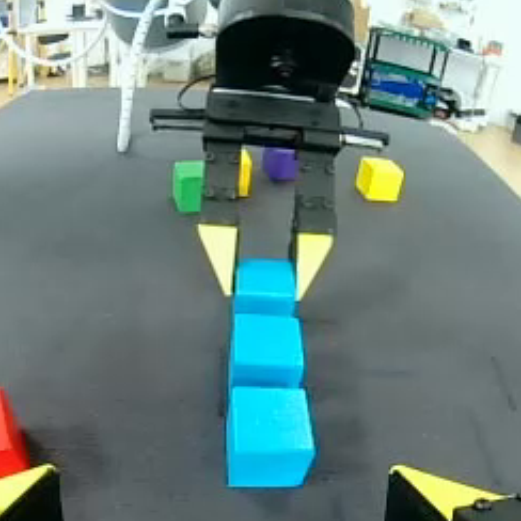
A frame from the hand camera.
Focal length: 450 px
1. Which way should I push the yellow cube near (x=381, y=176) to get it closer to the blue cube near (x=272, y=449): right or left, from the camera's view?
left
2. If the image were rotated by two quarter turns, would the yellow cube near (x=381, y=176) sit on the right or left?
left
3. Turn the image a quarter turn anticlockwise: which of the blue cube near (x=272, y=449) or the yellow cube near (x=381, y=176) is then nearer the right-hand edge?
the blue cube
4. After a left-right flip of the image, is the blue cube near (x=272, y=449) to the left or right of the green cube near (x=191, y=169)?
left
5. Which statement about distance from the camera is true: the green cube near (x=191, y=169) is nearer or the blue cube near (x=272, y=449) is nearer?
the blue cube is nearer
6. Sliding a ruler held flat across the picture from its bottom edge upward, which of the yellow cube near (x=381, y=176) or the blue cube near (x=272, y=449) does the ruler reach first?
the blue cube
